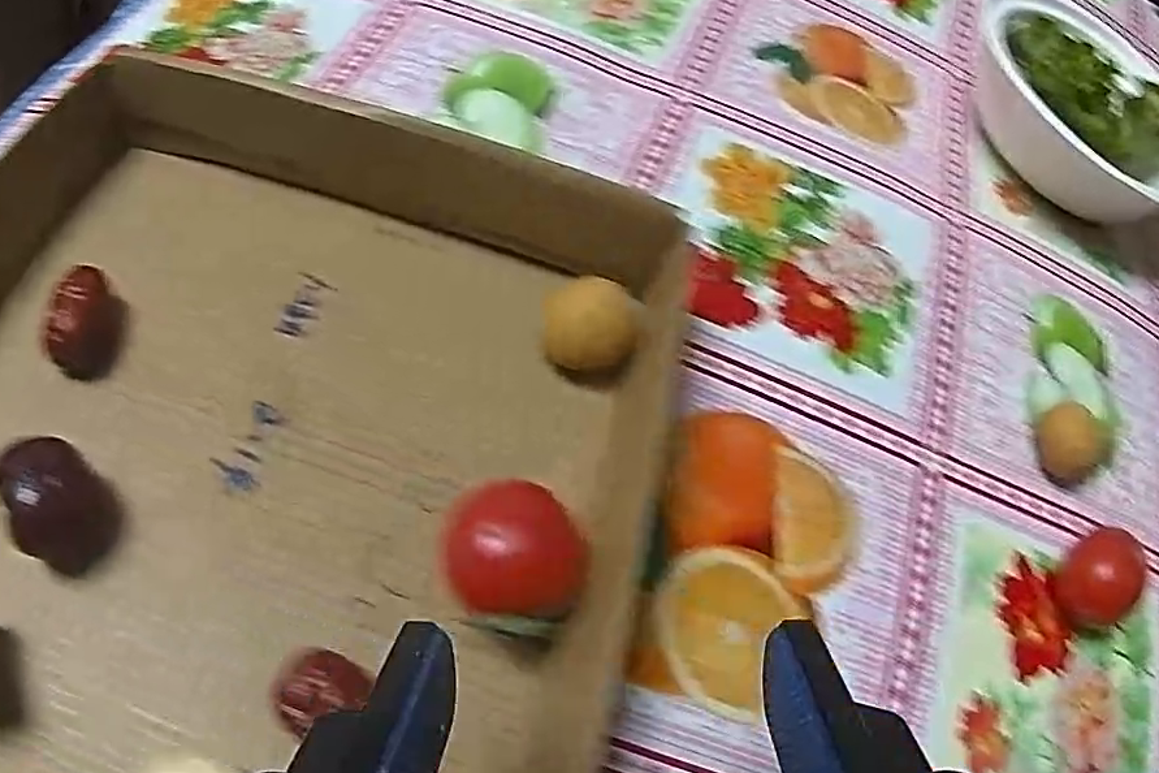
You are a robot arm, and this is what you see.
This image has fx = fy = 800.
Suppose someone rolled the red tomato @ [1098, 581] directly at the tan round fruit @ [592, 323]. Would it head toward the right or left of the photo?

left

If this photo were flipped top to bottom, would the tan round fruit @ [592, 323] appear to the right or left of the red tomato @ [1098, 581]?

left

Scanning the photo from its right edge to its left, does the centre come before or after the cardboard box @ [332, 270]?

before

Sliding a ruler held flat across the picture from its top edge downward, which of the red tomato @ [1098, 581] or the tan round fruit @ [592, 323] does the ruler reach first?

the tan round fruit

